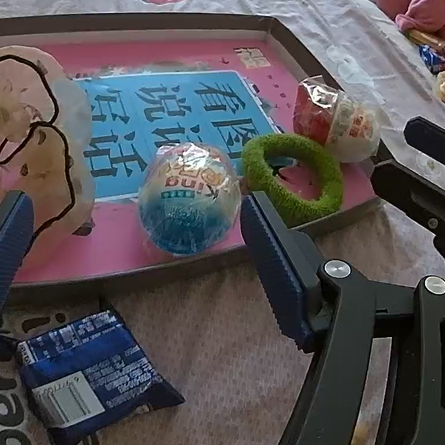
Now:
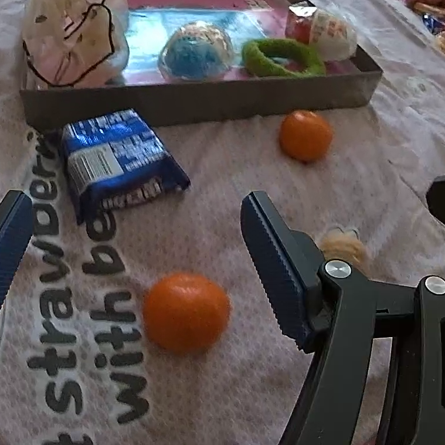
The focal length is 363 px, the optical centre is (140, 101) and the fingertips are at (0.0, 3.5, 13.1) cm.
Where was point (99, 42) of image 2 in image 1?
[52, 178]
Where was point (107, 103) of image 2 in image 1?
[70, 293]
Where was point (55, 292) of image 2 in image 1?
out of view
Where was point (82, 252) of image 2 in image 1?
out of view
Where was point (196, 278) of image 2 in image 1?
out of view
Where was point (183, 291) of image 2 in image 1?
out of view
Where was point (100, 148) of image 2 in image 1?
[71, 379]
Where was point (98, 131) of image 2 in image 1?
[66, 352]
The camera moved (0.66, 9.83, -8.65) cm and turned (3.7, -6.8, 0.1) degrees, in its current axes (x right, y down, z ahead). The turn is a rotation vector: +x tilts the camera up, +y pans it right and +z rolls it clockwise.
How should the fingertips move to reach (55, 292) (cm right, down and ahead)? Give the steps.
In image 1: out of view, so can't triangulate
Estimated depth ≈ 15.7 cm
Right of the camera ≈ -4.2 cm
Down from the camera ≈ 9.4 cm
Offset = (right, down, depth) − fingertips = (-4.2, 9.4, 15.7) − (0.0, 3.5, 13.1) = (-4.2, 5.9, 2.6) cm
Would the fingertips close on that exact spot? no
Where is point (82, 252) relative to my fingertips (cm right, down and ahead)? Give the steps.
In image 1: out of view, so can't triangulate
Estimated depth ≈ 17.5 cm
Right of the camera ≈ -3.0 cm
Down from the camera ≈ 7.8 cm
Offset = (right, down, depth) − fingertips = (-3.0, 7.8, 17.5) − (0.0, 3.5, 13.1) = (-3.0, 4.3, 4.4) cm
Would the fingertips close on that exact spot? no
